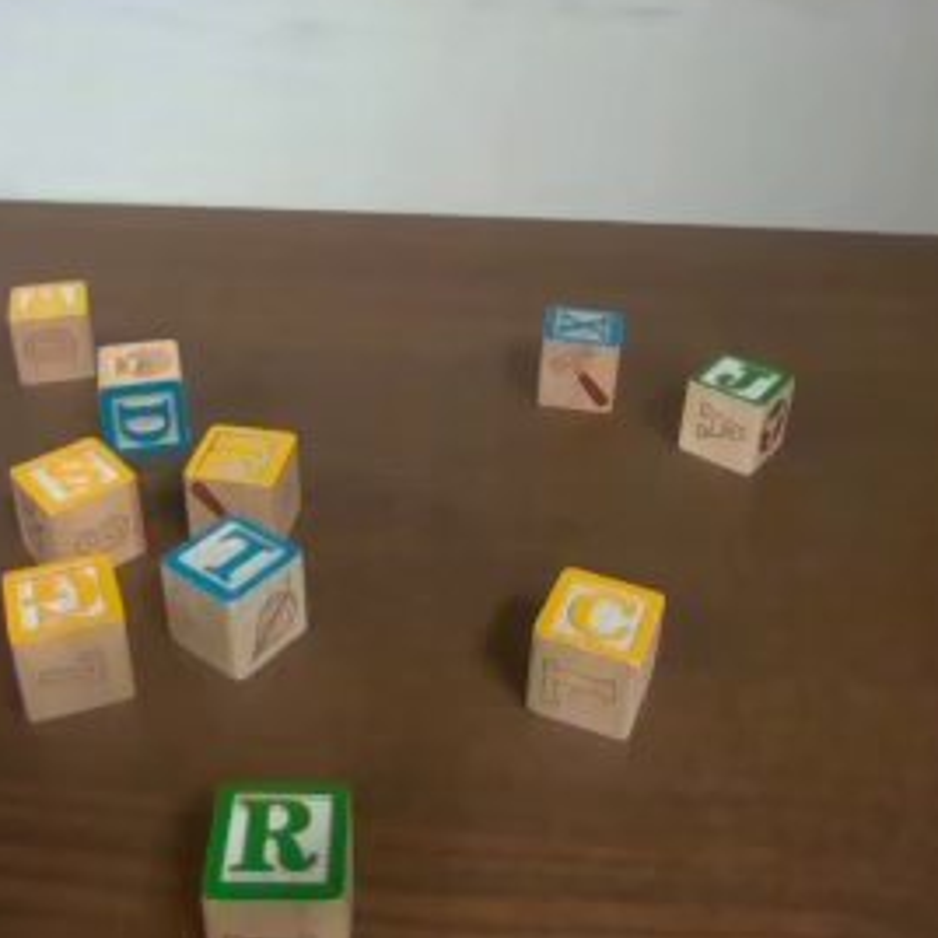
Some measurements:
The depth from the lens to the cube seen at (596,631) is 31 cm.
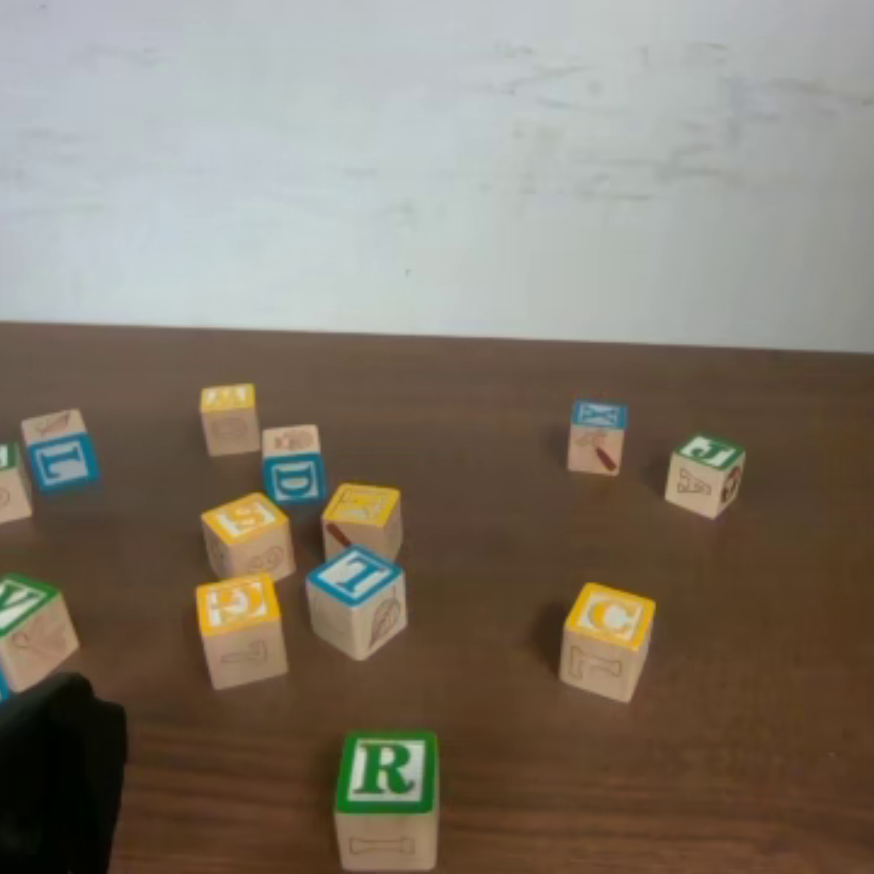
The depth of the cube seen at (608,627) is 31 cm.
